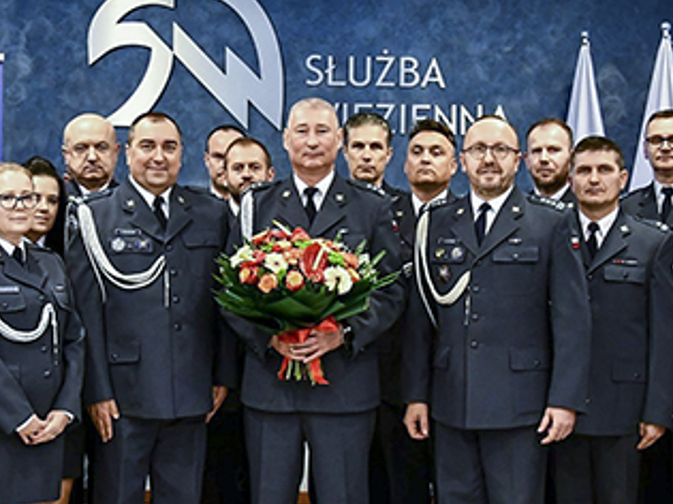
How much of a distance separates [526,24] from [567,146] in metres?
2.67

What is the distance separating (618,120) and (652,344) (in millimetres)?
3075

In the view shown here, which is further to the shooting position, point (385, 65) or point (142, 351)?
point (385, 65)

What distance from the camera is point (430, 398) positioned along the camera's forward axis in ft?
15.6

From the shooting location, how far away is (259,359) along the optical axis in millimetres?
4647

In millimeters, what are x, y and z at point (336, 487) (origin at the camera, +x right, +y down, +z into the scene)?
(-1, 812, 4669)

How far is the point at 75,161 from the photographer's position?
5.44 meters

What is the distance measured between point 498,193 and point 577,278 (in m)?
0.39

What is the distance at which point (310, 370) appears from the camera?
14.6 feet

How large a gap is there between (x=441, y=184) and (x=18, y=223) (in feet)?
5.45

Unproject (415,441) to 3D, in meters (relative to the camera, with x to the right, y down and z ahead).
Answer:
(0.31, 0.75, 5.38)

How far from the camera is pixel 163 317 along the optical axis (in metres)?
4.61

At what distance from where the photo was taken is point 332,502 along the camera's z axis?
468cm

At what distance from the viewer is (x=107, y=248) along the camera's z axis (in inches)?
182

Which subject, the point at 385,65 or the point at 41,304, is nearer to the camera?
the point at 41,304

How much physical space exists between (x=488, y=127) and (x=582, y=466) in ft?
4.23

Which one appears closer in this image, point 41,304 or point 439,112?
point 41,304

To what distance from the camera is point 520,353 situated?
4564 mm

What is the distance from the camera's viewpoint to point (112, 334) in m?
4.62

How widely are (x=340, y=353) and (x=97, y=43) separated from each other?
12.0 ft

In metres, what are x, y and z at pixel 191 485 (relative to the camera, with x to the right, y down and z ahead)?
(-0.51, 0.83, 4.79)
